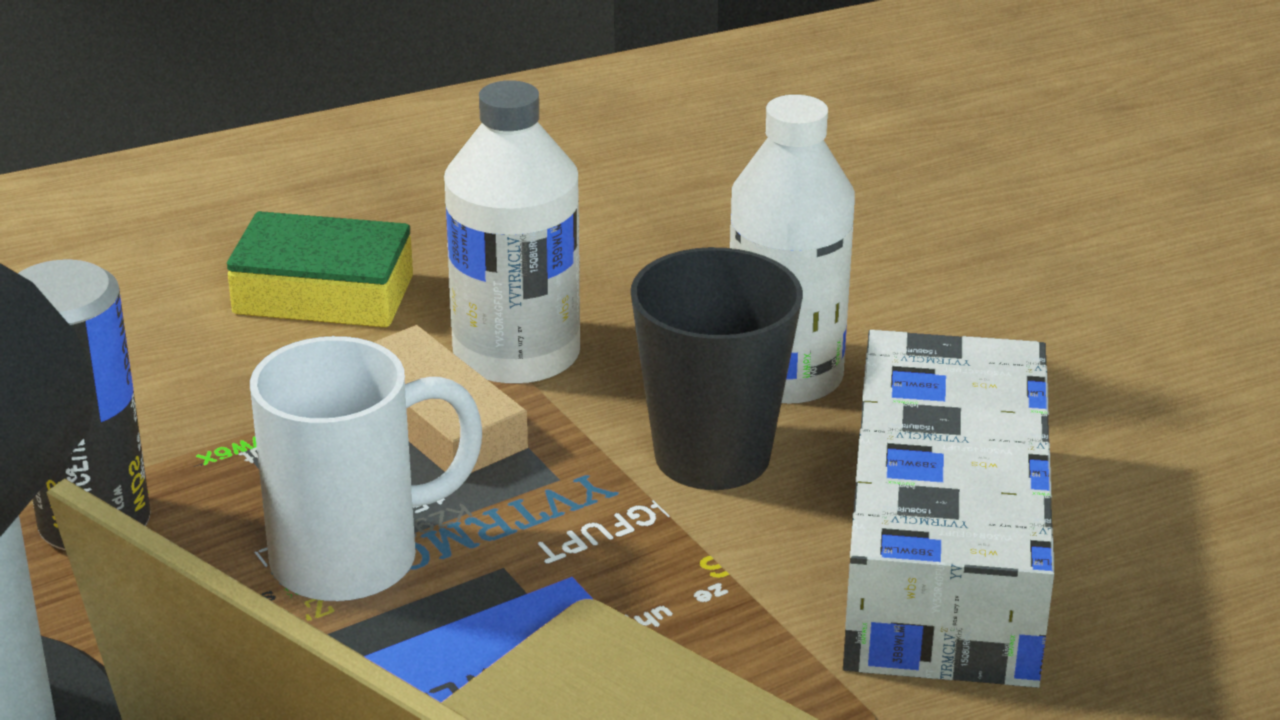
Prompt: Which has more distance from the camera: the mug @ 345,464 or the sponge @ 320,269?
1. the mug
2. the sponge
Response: 2

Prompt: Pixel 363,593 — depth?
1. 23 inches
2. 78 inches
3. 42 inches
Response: 3

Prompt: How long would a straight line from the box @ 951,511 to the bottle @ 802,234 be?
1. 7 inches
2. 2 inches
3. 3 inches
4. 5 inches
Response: 1

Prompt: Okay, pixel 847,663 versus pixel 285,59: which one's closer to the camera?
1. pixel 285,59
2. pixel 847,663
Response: 2

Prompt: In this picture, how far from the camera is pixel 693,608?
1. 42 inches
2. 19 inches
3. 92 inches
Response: 1

